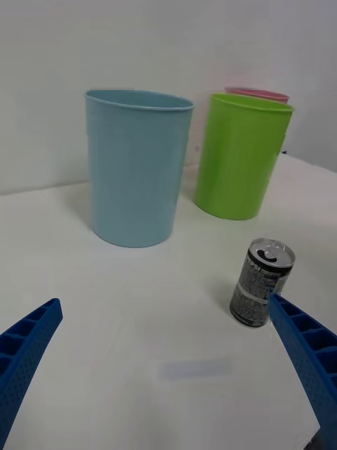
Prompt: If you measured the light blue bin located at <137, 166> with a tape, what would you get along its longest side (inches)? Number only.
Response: 10.5

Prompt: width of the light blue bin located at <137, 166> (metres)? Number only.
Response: 0.145

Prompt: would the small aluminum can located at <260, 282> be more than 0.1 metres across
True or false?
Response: False

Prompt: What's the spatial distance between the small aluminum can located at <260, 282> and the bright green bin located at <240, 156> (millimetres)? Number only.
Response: 282

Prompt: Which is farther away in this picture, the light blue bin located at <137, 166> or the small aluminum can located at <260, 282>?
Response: light blue bin

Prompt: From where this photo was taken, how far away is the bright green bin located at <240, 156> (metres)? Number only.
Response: 0.513

